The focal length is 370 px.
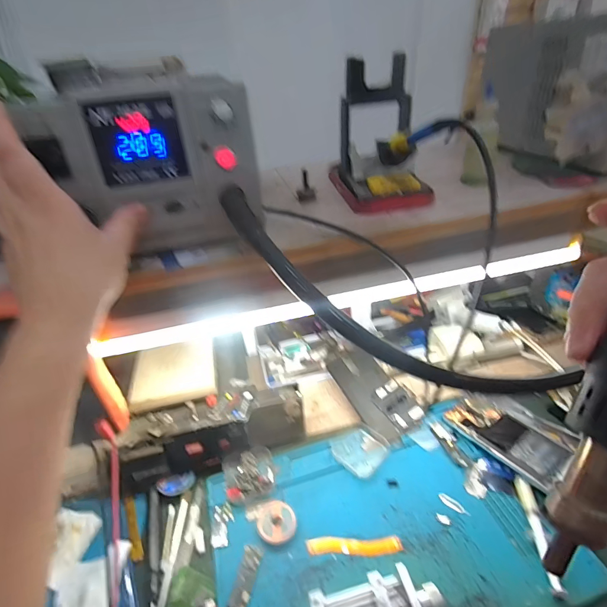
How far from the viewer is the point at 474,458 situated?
0.478 metres

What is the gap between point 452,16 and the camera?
119.0cm

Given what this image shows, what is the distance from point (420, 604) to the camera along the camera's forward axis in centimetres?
33.8

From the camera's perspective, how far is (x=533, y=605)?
349 millimetres

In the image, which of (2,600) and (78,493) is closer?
(2,600)

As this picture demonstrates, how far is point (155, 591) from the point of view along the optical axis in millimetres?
380

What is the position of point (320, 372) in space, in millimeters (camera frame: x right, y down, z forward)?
(29, 116, 626)

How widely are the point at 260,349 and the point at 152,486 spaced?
0.279 meters

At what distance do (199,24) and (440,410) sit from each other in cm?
144.4

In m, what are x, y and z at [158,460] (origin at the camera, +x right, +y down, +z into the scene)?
(-0.182, 0.197, 0.468)

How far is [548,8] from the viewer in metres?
1.216

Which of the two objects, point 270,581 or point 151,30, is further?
point 151,30

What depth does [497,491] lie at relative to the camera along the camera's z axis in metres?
0.438

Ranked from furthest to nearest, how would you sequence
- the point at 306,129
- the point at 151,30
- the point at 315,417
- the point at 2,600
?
the point at 306,129, the point at 151,30, the point at 315,417, the point at 2,600

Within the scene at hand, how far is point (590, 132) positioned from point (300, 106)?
48.25 inches

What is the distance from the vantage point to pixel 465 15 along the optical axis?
120.9cm

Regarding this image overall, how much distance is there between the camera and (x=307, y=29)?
1.269 m

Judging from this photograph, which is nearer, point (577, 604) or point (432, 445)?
point (577, 604)

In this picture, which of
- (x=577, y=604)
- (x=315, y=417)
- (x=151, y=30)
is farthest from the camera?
(x=151, y=30)

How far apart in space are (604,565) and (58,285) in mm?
550

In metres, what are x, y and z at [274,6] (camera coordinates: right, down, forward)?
(-0.097, -0.981, 1.229)

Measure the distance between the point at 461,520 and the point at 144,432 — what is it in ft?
1.251

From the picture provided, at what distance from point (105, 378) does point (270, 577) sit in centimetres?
26.6
